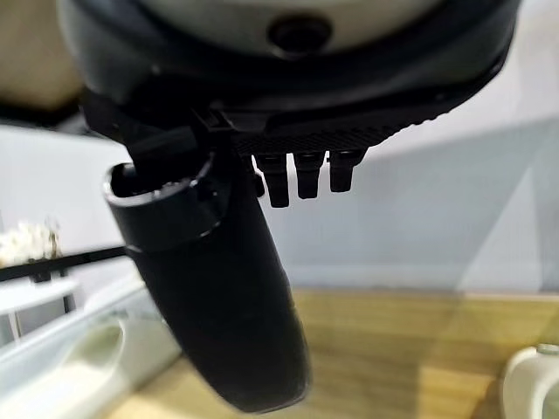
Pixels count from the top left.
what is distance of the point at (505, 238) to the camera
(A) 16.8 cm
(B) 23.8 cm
B
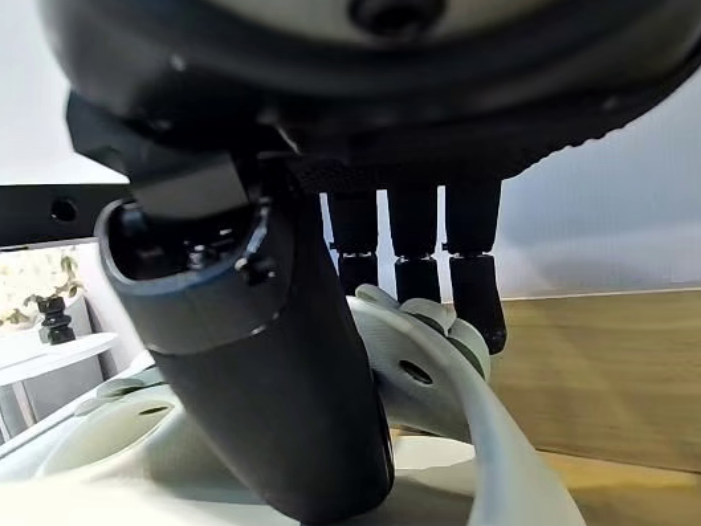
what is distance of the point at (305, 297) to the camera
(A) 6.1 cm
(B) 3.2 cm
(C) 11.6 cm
A
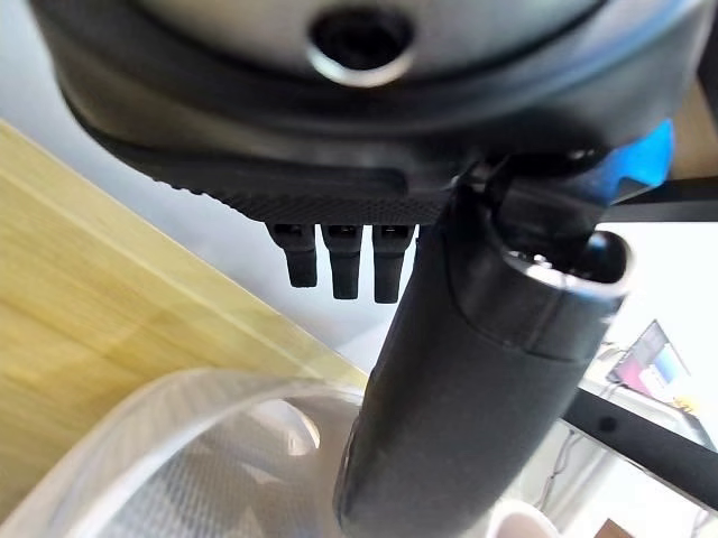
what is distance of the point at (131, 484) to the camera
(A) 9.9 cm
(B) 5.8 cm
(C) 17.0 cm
A
